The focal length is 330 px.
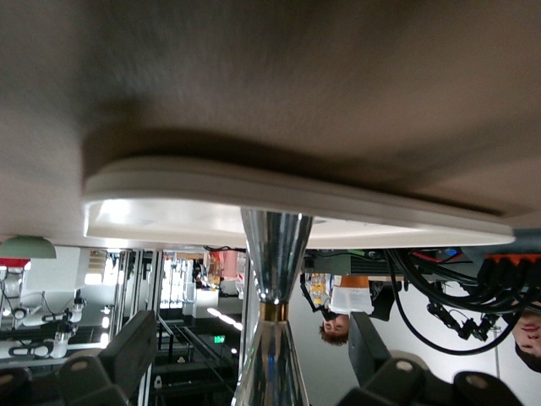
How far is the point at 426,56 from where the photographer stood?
4.7cm

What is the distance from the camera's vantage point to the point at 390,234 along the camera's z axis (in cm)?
26.0

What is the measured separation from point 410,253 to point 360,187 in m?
0.253

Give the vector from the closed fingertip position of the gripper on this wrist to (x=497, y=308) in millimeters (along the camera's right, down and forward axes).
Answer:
(201, 24, 112)

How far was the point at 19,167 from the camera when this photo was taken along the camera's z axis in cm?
11.8

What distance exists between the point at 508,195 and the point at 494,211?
41 millimetres

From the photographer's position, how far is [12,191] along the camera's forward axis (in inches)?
6.67

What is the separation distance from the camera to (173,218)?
26.5cm

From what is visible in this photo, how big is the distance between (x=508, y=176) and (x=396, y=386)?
0.076 meters

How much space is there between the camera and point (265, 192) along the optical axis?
95mm

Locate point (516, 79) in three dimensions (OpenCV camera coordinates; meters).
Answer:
(0.039, -0.021, 0.053)

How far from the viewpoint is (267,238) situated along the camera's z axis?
0.476ft

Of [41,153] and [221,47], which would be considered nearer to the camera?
[221,47]

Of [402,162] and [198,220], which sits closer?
[402,162]

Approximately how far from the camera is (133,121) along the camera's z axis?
0.242ft

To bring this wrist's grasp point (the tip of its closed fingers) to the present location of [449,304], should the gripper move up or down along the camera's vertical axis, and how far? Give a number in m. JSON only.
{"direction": "down", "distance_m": 0.024}

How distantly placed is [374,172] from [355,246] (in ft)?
0.651

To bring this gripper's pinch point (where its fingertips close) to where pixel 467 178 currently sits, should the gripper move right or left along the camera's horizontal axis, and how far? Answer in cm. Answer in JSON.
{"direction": "right", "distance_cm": 7.7}

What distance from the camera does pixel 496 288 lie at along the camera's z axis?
0.933 feet

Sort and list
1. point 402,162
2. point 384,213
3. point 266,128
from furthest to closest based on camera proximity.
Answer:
point 384,213 → point 402,162 → point 266,128

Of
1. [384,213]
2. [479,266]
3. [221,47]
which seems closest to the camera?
[221,47]

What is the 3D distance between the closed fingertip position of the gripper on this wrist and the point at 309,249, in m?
0.422

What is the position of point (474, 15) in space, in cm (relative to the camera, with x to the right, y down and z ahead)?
(2.5, -2.3, 4.0)

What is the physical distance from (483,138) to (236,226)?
0.236m

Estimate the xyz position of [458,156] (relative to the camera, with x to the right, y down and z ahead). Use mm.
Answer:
(52, -14, 91)

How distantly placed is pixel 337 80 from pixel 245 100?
18 mm
